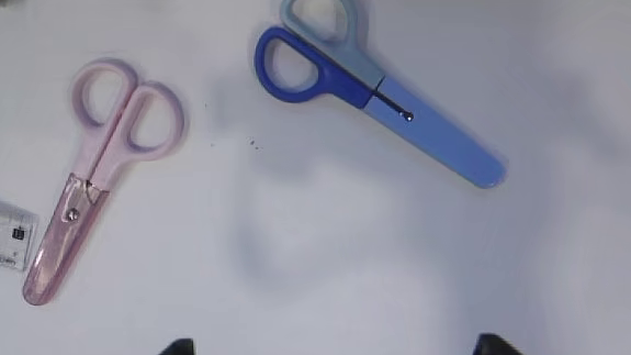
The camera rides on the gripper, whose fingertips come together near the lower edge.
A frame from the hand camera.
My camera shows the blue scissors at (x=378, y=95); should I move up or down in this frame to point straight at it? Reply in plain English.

Shift up, then it points at the blue scissors at (x=378, y=95).

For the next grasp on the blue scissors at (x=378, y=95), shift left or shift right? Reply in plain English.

Right.

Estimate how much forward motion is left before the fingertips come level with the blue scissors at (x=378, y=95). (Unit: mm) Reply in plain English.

Still 140 millimeters.

